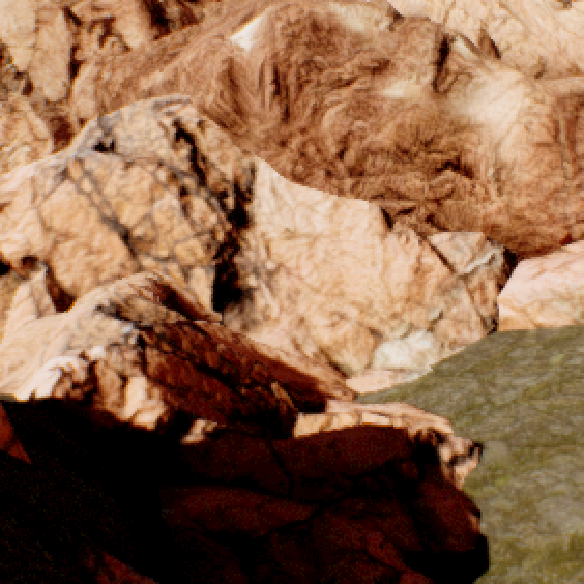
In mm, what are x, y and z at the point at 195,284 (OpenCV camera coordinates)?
(-3330, -373, 24872)

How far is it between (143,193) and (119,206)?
3.31 ft

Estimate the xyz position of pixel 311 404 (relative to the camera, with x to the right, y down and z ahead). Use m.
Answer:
(0.68, 3.19, 19.67)

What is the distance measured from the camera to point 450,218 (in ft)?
84.0

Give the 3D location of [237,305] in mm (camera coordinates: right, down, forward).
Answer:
(-1879, 392, 25173)

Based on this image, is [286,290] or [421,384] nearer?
[421,384]

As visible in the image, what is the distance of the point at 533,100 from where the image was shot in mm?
24343

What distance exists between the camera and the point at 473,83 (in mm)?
25302

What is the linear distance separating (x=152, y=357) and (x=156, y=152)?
12.3m

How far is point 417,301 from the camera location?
77.7 ft

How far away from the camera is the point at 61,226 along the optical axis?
26204 mm

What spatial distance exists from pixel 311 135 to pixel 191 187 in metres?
5.02

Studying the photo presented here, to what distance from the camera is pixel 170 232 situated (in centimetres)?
2518

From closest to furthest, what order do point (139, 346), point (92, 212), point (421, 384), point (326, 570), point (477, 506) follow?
point (326, 570) < point (477, 506) < point (139, 346) < point (421, 384) < point (92, 212)

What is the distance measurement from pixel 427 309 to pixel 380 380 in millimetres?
3885

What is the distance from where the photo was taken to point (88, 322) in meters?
16.6

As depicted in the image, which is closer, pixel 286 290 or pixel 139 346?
pixel 139 346

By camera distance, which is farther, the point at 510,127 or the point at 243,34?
the point at 243,34

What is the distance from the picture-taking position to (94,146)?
26670mm

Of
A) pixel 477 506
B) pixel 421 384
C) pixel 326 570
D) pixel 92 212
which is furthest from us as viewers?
pixel 92 212

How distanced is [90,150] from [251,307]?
8.69m

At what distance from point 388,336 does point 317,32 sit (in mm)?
12397

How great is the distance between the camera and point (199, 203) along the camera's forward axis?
84.1 feet
